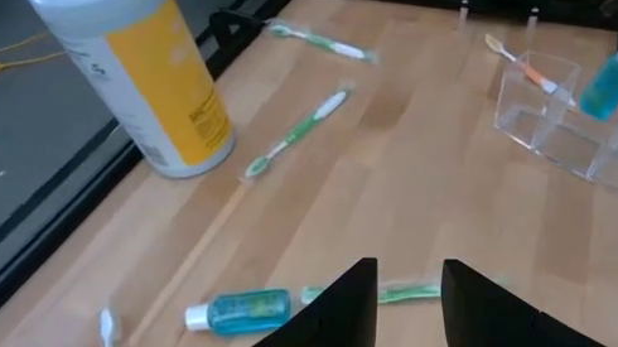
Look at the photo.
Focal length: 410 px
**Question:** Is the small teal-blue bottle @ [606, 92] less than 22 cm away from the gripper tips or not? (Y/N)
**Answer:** N.

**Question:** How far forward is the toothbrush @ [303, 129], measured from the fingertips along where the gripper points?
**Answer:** It's 0.420 m.

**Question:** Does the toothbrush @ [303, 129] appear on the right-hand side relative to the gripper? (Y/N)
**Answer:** N.

